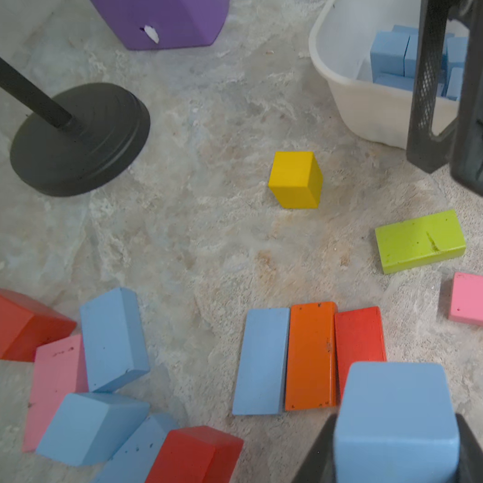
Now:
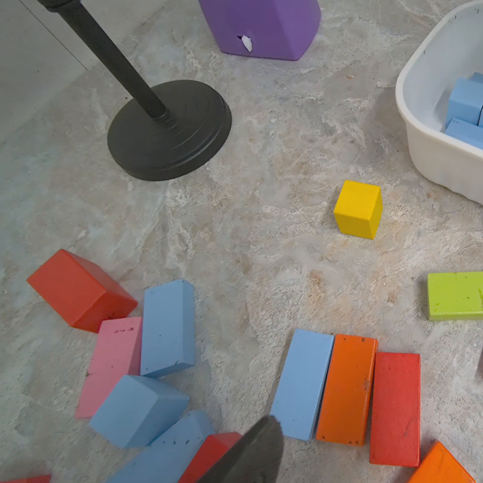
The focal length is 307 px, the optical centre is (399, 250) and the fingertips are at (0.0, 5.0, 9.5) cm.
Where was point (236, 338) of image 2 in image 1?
[189, 334]
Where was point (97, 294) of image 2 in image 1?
[24, 320]
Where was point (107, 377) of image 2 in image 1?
[51, 402]
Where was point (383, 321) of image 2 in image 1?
[339, 285]
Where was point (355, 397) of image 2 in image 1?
[319, 361]
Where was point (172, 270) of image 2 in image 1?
[109, 282]
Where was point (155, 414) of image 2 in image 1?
[109, 425]
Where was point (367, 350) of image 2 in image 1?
[325, 313]
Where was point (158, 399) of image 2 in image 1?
[110, 410]
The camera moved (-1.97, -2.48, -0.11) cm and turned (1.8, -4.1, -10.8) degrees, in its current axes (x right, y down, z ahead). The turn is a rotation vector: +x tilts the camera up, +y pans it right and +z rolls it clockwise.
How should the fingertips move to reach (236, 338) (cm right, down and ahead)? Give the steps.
In image 1: (189, 334)
Lens distortion: small
Without the rotation = (189, 334) rotated by (-1.8, 4.1, 10.8) degrees = (206, 303)
Shift in y = 303 - 338 = -35 px
Pixels from centre = 303 - 250 = 53 px
Depth = (focal length * move down - pixels from centre * move ahead) / shift = (307 * (-2.48) - 53 * (-0.11)) / (-35) = (-761.36 - (-5.83)) / (-35) = -755.53 / (-35) = 21.6 cm
Right of the camera ~ -11.5 cm
Down from the camera ~ 5.8 cm
Offset = (right, down, depth) - fingertips = (-11.5, 5.8, 21.6) - (0.0, 5.0, 9.5) = (-11.5, 0.8, 12.1) cm
Would closing now pinch that exact spot? no
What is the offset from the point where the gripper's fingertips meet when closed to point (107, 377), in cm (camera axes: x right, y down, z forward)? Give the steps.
In image 1: (51, 402)
Lens distortion: small
Without the rotation = (51, 402) rotated by (-1.8, 4.1, 10.8) degrees = (73, 340)
Shift in y = 340 - 377 = -37 px
Pixels from centre = 340 - 250 = 90 px
Depth = (focal length * move down - pixels from centre * move ahead) / shift = (307 * (-2.48) - 90 * (-0.11)) / (-37) = (-761.36 - (-9.9)) / (-37) = -751.46 / (-37) = 20.3 cm
Right of the camera ~ -19.4 cm
Down from the camera ~ 7.8 cm
Offset = (right, down, depth) - fingertips = (-19.4, 7.8, 20.3) - (0.0, 5.0, 9.5) = (-19.4, 2.8, 10.8) cm
Would closing now pinch that exact spot? no
